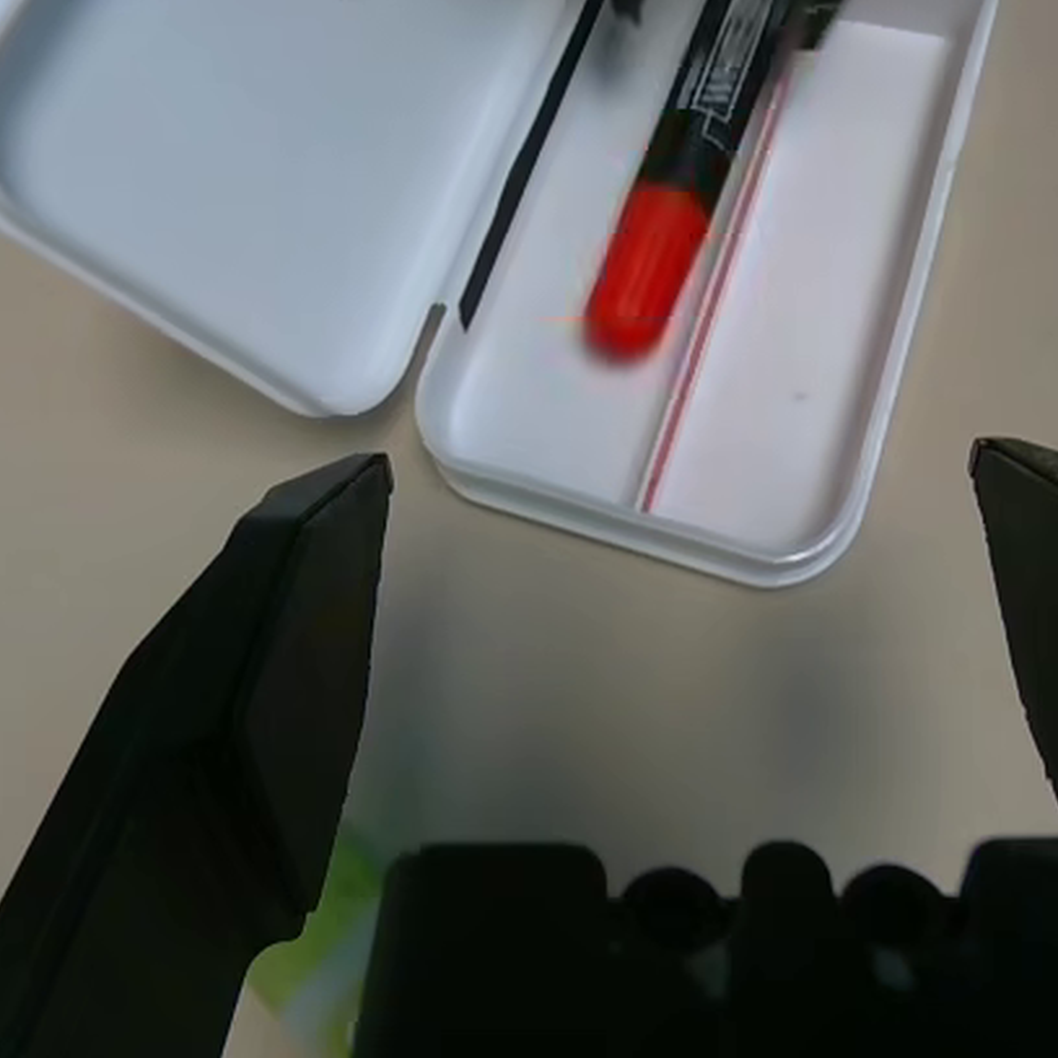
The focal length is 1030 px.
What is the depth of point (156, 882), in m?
0.073
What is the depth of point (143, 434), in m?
0.207
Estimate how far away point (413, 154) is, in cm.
19.9
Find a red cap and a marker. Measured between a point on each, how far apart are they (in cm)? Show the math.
Red cap: at (662, 226), depth ~ 20.0 cm
Marker: at (753, 6), depth ~ 22.0 cm
Gap across the image ~ 5.6 cm
Depth gap = 22.0 - 20.0 = 2.0 cm
Total distance = sqrt(gap across the image**2 + depth gap**2) = sqrt(5.6**2 + 2.0**2) = 5.9 cm
